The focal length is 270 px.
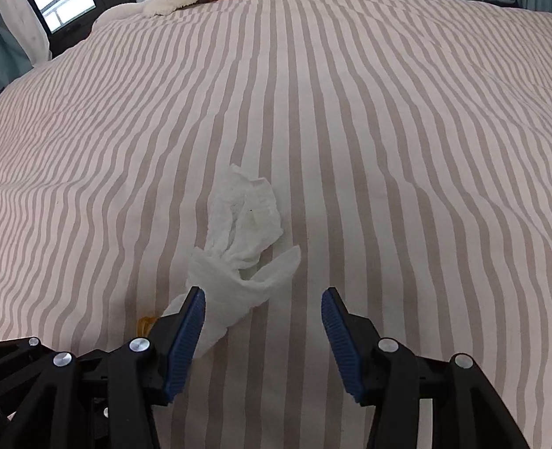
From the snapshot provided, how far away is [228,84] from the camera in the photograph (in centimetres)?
26.0

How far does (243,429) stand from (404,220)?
0.16m

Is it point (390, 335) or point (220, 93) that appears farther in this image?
point (220, 93)

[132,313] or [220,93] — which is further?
[220,93]

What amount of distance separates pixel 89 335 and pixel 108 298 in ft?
0.10

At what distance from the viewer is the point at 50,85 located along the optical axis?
382 mm

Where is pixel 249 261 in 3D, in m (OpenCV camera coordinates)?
(-0.016, 0.021, 0.158)

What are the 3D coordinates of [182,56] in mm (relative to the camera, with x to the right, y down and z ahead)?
(-132, -243, 319)

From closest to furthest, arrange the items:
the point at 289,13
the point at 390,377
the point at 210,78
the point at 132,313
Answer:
the point at 390,377
the point at 132,313
the point at 210,78
the point at 289,13

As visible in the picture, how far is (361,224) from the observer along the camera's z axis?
0.542 feet

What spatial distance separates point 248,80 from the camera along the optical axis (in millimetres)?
257

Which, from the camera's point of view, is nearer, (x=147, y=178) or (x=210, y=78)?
(x=147, y=178)

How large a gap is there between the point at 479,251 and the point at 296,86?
0.21 m

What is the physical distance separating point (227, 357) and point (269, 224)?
8.2cm

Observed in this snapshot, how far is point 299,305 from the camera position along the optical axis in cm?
14.7

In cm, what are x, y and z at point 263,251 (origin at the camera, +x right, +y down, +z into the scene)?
(-0.8, 1.6, 16.1)

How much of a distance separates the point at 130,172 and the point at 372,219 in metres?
0.20

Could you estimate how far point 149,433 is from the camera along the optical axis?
42mm

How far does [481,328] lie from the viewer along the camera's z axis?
0.396ft

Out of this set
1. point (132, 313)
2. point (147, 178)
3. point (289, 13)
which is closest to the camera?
point (132, 313)

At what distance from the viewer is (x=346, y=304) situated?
144 millimetres

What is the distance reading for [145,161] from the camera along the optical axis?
21.7 cm

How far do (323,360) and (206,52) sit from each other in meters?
0.38
